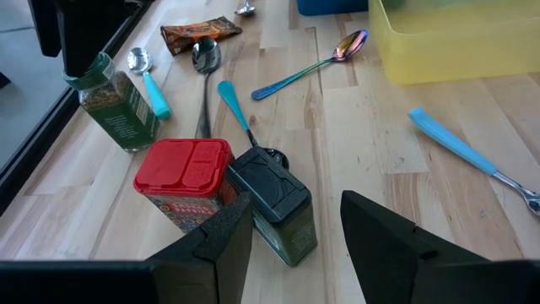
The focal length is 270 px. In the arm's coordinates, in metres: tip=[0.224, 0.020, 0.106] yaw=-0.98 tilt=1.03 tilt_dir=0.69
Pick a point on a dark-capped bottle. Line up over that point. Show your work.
Dark-capped bottle: at (274, 203)
Where the gripper would land: (315, 281)
Gap right in the image: about -0.016 m
Gap up in the image: about 0.024 m
Image right, in the arm's axes = (cos(yaw), sin(yaw)) = (cos(-0.98), sin(-0.98)) = (0.557, -0.830)
Image up, in the arm's axes = (-sin(yaw), cos(yaw)) = (0.830, 0.557)
Move = gap right * image right + gap up * image up = -0.016 * (0.557, -0.830) + 0.024 * (0.830, 0.557) = (0.011, 0.027) m
New position = tip + move = (0.224, 0.020) + (0.011, 0.027) = (0.235, 0.047) m
Distance to move = sqrt(0.011^2 + 0.027^2) = 0.029 m
Lined up to begin with (within 0.02 m)? 0.029 >= 0.02, so no
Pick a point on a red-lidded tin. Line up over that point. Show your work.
Red-lidded tin: at (186, 176)
Where the gripper would land: (315, 281)
Gap right in the image: about -0.076 m
Gap up in the image: about 0.050 m
Image right, in the arm's axes = (cos(yaw), sin(yaw)) = (cos(-0.98), sin(-0.98)) = (0.557, -0.830)
Image up, in the arm's axes = (-sin(yaw), cos(yaw)) = (0.830, 0.557)
Move = gap right * image right + gap up * image up = -0.076 * (0.557, -0.830) + 0.050 * (0.830, 0.557) = (-0.001, 0.091) m
New position = tip + move = (0.224, 0.020) + (-0.001, 0.091) = (0.223, 0.111) m
Distance to move = sqrt((-0.001)^2 + 0.091^2) = 0.091 m
Lined up to begin with (within 0.02 m)? 0.091 >= 0.02, so no
